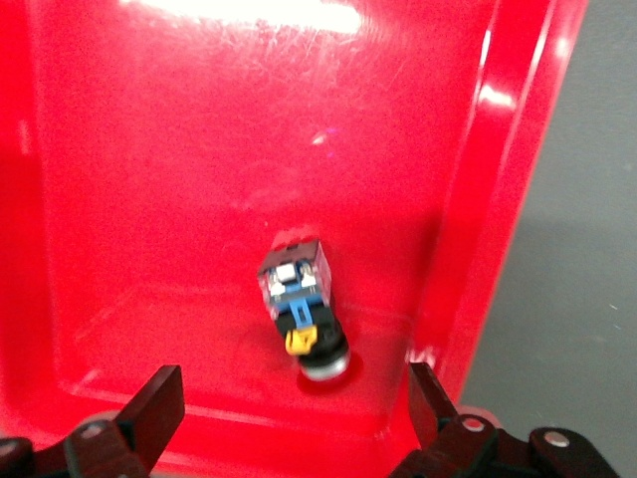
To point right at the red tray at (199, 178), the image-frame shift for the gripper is up.
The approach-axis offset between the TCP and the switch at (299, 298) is 22 mm.
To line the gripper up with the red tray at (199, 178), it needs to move 54 mm to the left.
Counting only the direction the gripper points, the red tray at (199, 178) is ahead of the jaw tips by 45 mm.
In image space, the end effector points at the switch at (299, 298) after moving up.
